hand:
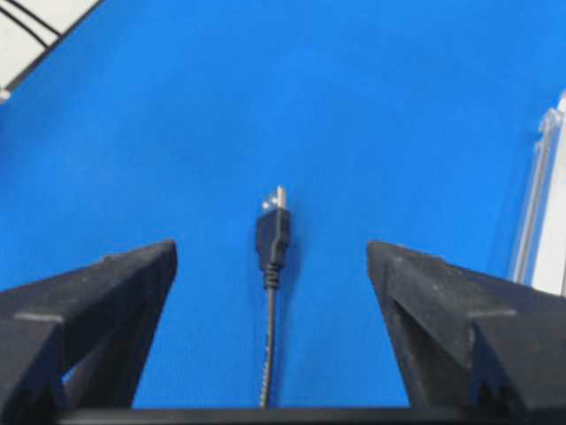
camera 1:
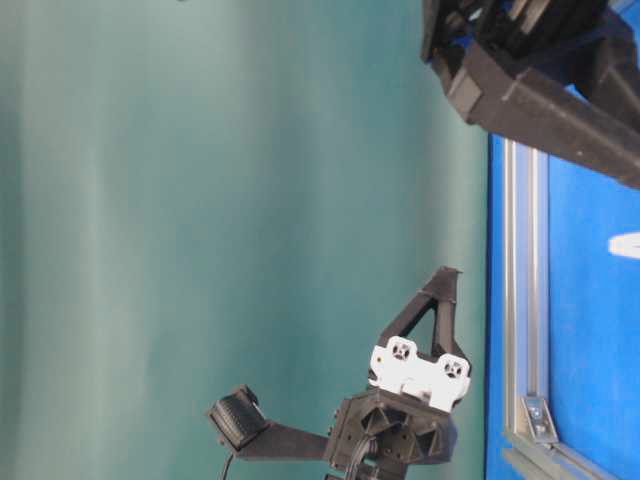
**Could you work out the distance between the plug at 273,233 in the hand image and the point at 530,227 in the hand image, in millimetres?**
Around 122 mm.

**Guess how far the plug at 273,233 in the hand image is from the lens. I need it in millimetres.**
Around 239 mm.

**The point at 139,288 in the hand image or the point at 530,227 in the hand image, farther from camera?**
The point at 530,227 in the hand image.

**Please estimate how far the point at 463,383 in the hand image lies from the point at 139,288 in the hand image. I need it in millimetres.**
Around 71 mm.

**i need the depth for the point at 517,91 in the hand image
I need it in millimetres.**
Around 334 mm.

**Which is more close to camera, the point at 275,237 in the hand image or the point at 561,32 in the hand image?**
The point at 275,237 in the hand image.

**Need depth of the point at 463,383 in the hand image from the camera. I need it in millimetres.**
Around 118 mm.

